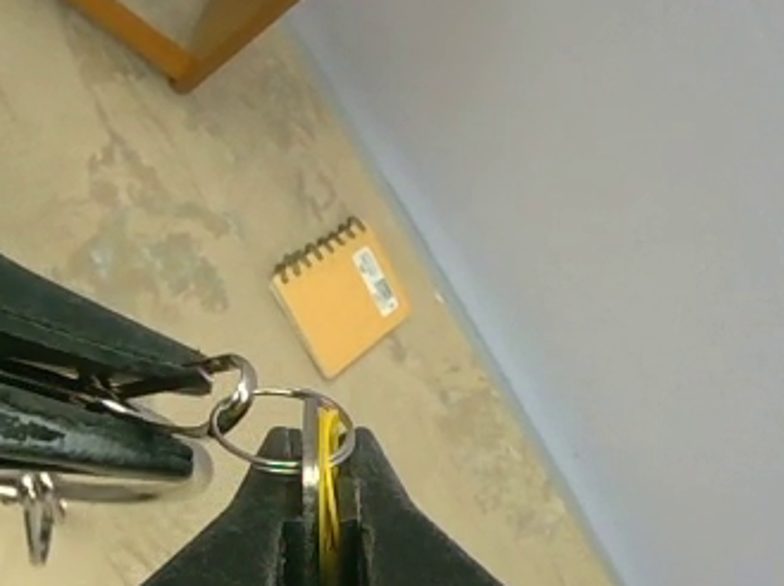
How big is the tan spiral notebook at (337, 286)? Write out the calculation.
Actual size ≈ 8.4 cm
Opposite edges: (312, 244), (373, 346)
Apparent size = √((373 − 312)² + (346 − 244)²) = 119 px
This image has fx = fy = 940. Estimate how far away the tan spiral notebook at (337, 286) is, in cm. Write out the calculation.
Depth = focal length × actual size ÷ apparent size = 940 × 8.4 ÷ 119 = 66.4 cm
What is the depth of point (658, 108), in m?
0.604
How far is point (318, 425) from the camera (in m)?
0.139
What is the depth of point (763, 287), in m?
0.623
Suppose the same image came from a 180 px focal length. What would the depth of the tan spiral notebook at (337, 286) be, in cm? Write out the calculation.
Depth = focal length × actual size ÷ apparent size = 180 × 8.4 ÷ 119 = 12.7 cm
